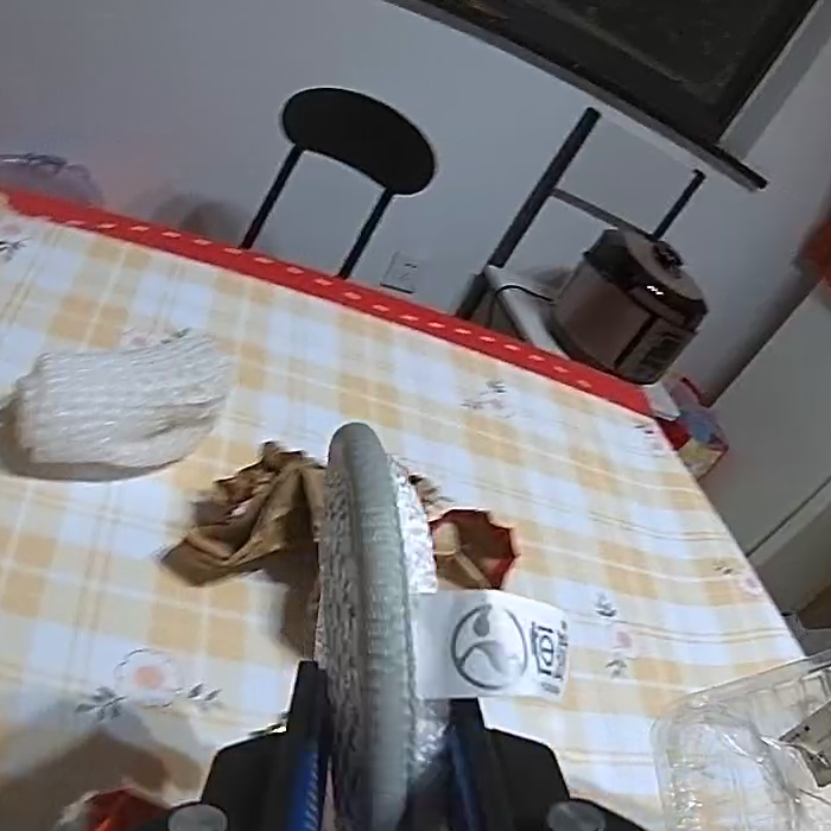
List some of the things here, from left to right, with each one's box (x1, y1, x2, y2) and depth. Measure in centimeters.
1. crumpled brown paper: [169, 442, 519, 589], 35.8 cm
2. black chair: [242, 87, 437, 278], 96.2 cm
3. brown rice cooker: [552, 229, 708, 385], 127.8 cm

